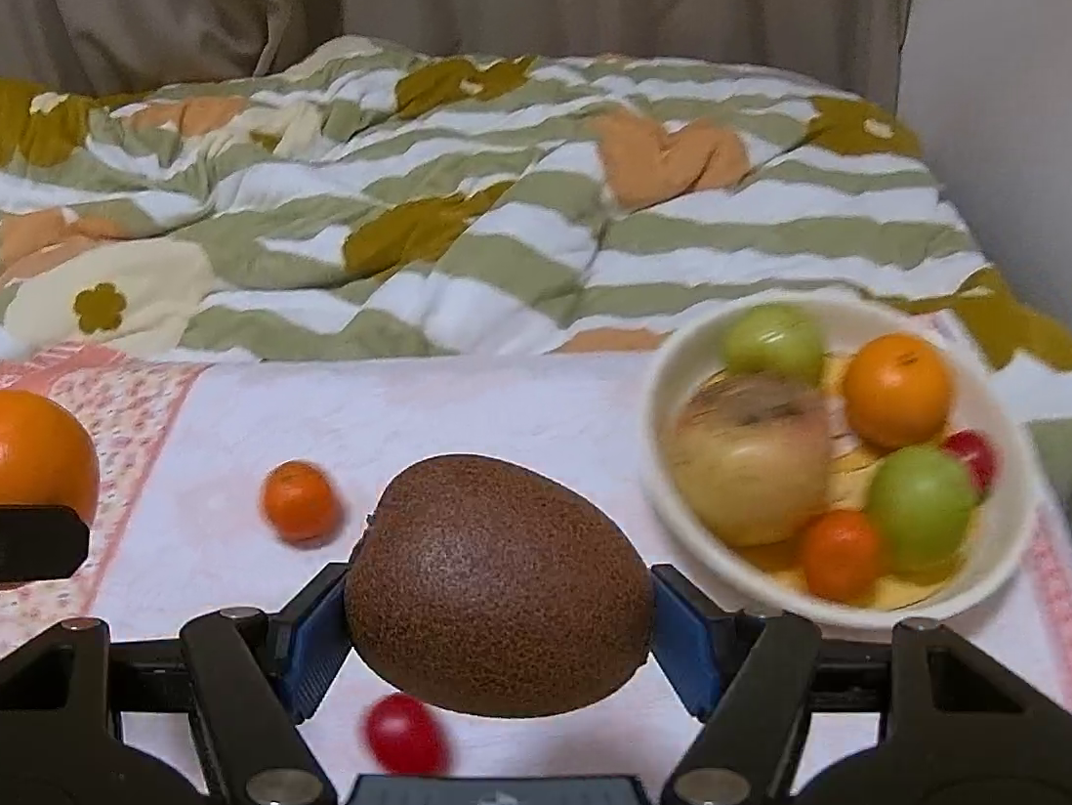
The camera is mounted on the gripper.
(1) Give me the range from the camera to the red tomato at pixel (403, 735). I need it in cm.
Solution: 23.8 centimetres
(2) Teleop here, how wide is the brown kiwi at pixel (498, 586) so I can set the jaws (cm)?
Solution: 5.5 centimetres
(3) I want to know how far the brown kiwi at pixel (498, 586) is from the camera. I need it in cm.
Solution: 11.6 centimetres
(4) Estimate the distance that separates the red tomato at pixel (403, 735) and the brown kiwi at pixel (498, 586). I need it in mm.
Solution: 153 millimetres
